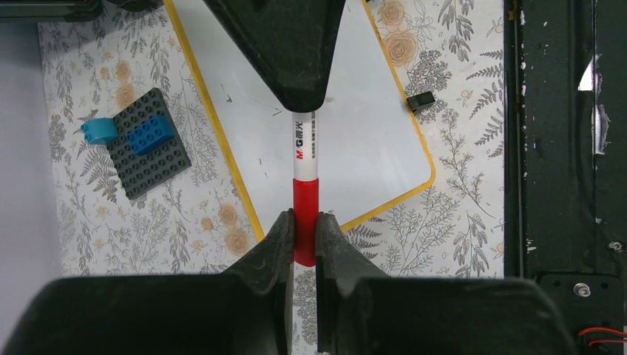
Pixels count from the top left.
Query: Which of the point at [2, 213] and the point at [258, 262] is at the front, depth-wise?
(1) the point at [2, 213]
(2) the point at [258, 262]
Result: 2
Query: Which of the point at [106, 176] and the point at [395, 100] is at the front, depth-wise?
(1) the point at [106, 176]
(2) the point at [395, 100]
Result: 2
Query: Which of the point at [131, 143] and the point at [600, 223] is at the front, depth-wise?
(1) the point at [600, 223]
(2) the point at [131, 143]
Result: 1
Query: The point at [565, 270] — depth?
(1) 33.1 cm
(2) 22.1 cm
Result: 1
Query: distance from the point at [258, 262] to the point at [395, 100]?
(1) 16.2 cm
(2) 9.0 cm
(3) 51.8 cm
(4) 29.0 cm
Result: 4
